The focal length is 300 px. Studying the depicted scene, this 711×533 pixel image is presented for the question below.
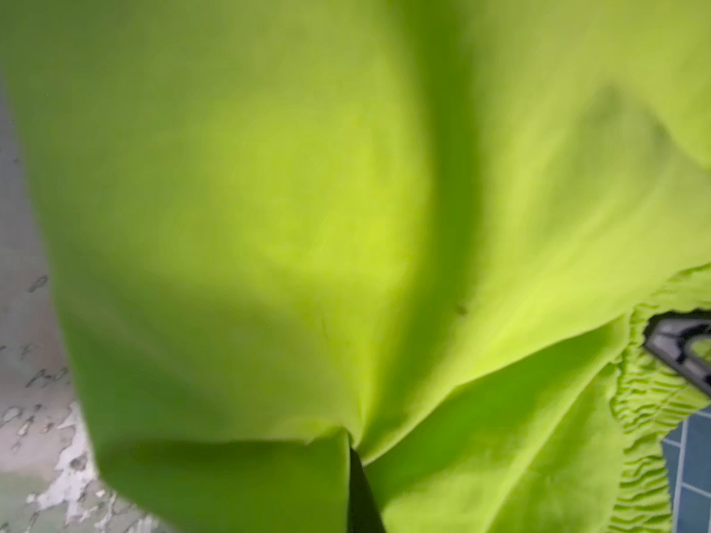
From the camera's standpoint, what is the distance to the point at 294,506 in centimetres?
7.6

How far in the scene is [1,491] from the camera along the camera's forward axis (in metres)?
0.094

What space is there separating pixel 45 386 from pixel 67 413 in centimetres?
1.3

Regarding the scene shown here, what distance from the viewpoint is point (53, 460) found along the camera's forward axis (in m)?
0.103

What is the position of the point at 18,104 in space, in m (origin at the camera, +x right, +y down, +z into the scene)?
(-0.116, -0.052, 0.098)

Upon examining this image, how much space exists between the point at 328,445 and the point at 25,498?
0.121 meters

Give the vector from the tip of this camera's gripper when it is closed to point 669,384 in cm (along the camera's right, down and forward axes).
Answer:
(11.6, -1.9, 2.0)

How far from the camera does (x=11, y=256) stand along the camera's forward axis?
0.321 ft

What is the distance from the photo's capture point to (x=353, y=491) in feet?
0.230

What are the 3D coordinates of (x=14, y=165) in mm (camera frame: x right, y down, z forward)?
(-120, -33, 99)

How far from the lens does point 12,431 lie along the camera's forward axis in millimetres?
97

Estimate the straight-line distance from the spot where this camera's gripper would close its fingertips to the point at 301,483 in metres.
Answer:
0.012

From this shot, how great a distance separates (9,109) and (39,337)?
7.6 centimetres

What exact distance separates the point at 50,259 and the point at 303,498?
117 millimetres

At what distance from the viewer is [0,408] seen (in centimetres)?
9.5

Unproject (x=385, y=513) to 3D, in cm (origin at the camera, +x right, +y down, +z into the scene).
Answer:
(1.1, 8.6, 10.6)

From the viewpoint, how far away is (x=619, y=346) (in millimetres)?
113

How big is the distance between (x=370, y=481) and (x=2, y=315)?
0.145m

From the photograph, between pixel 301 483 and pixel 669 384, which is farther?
pixel 669 384

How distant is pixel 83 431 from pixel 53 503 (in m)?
0.027

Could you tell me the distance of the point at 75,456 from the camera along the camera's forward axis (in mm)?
107
